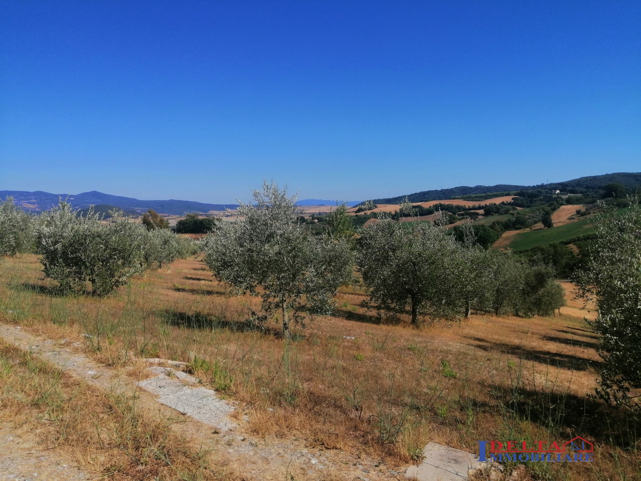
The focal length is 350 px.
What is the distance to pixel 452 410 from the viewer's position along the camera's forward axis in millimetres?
7418

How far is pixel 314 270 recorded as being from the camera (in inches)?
510

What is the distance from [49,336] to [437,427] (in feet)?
27.2

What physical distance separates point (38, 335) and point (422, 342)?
1383 centimetres

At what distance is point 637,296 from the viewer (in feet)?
23.0

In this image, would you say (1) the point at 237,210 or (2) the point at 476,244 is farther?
(2) the point at 476,244

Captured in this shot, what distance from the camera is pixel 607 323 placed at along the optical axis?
7.96 m

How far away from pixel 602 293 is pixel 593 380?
3961 mm

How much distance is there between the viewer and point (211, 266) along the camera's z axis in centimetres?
3020

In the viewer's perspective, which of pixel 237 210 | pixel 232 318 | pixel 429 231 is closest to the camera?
pixel 232 318

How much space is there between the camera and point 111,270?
1595 centimetres

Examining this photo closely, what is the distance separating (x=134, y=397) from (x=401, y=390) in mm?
5613

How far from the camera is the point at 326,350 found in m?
12.0

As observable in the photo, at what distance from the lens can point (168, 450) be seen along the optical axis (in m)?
4.12

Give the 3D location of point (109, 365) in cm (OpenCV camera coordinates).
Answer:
(-390, 232, 657)

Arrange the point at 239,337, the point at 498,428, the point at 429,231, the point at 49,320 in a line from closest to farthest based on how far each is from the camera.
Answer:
1. the point at 498,428
2. the point at 49,320
3. the point at 239,337
4. the point at 429,231

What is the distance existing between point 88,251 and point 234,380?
12.6 metres

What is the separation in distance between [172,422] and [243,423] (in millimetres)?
955

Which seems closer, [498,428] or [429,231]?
[498,428]

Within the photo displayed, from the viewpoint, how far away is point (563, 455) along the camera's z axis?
4.95 meters

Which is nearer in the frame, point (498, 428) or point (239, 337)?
point (498, 428)

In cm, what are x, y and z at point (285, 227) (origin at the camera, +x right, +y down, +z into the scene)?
(-131, -48, 1334)

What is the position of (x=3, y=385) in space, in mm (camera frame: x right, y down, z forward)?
(-4468, 2039, 5004)
